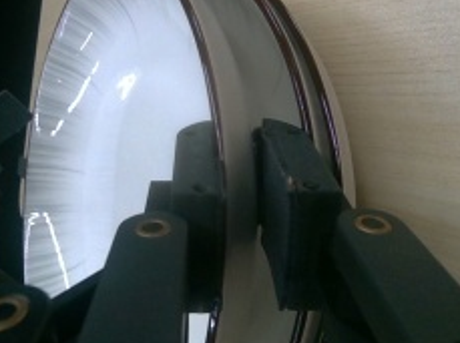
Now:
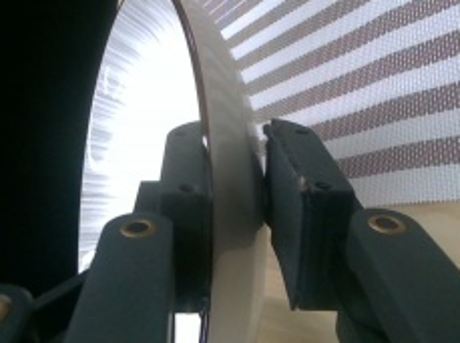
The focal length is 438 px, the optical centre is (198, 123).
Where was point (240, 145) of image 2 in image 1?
moved
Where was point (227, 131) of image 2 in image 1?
moved
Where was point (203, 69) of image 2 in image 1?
moved
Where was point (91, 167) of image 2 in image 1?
moved
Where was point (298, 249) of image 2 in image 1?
on the gripper
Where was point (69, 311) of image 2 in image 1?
on the gripper
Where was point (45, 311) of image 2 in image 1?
on the gripper
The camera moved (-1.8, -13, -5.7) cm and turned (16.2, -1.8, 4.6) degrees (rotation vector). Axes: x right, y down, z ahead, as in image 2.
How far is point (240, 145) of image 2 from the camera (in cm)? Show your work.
Match in image 1: it moved, so can't triangulate
Depth by eye ≈ 9.5 cm
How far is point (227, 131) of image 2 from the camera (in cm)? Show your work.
Match in image 1: it moved, so can't triangulate
Depth by eye ≈ 9.4 cm
